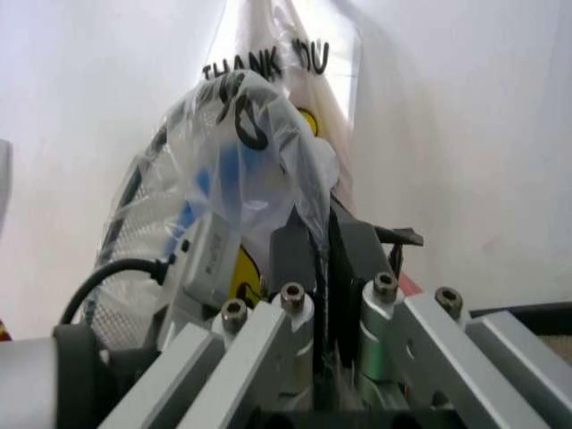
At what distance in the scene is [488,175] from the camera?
1.495 ft

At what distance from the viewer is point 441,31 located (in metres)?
0.401

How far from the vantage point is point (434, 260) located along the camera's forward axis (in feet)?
1.687

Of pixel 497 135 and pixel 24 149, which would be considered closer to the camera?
pixel 497 135

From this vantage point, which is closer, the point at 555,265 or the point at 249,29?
the point at 249,29

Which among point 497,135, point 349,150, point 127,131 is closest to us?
point 349,150

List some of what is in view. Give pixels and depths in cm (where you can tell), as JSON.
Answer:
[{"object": "translucent garbage bag", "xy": [255, 171], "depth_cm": 14.9}, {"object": "black mesh trash bin", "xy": [134, 234]}]

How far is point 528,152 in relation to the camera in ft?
1.435

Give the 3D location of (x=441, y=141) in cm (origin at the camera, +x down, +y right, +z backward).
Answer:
(-8.7, 24.7, -44.9)

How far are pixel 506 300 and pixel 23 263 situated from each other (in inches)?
39.67

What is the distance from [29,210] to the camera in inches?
23.61

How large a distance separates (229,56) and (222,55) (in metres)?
0.010

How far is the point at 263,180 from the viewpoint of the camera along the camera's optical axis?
0.147 metres

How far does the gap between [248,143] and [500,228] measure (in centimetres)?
51.0

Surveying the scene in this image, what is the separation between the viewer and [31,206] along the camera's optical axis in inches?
23.39

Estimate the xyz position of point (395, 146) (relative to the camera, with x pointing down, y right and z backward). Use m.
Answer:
(-0.083, 0.179, -0.460)

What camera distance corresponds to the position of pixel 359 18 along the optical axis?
0.409m

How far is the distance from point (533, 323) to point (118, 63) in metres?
0.802
